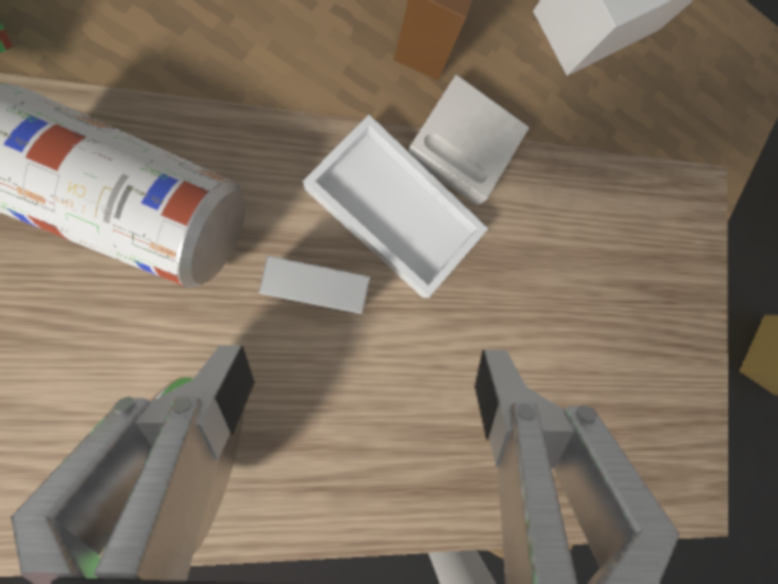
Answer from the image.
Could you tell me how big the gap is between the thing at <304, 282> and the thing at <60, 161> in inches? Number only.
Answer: 1.1
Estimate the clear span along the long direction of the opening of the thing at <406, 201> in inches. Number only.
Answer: 4.0
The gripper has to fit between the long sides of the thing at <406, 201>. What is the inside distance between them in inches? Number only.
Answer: 2.1
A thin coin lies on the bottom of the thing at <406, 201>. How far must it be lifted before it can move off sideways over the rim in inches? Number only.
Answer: 0.4
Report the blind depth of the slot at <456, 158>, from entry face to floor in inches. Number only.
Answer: 0.2
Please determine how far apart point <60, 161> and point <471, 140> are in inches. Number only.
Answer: 9.1
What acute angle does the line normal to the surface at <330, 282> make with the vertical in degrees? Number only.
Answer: 0
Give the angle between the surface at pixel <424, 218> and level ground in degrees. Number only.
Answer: 0
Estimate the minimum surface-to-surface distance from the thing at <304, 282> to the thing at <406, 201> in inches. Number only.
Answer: 0.8
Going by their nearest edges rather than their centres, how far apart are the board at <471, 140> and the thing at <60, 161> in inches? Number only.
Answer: 4.5
